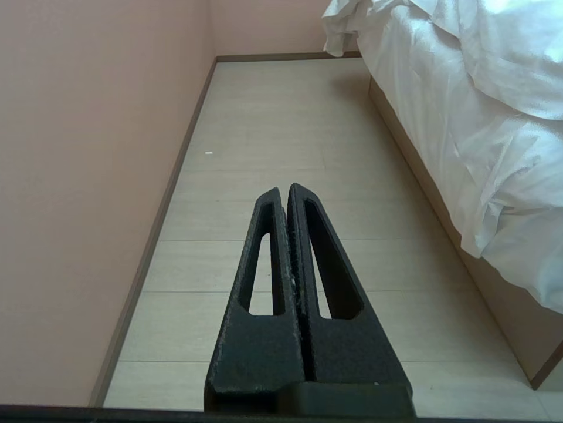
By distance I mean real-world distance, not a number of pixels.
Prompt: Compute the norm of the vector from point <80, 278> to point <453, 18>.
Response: 85.5 centimetres

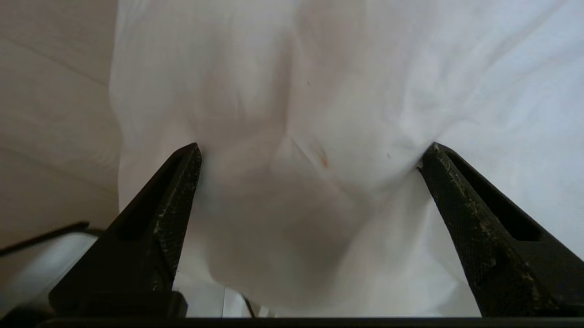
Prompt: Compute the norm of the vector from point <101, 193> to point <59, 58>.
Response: 29.2 centimetres

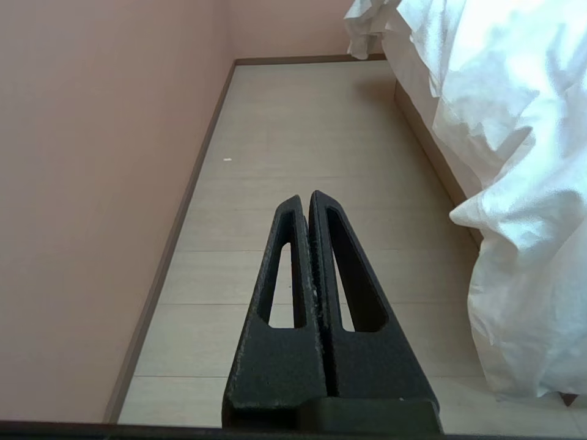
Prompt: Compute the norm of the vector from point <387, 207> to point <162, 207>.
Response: 69.4 centimetres

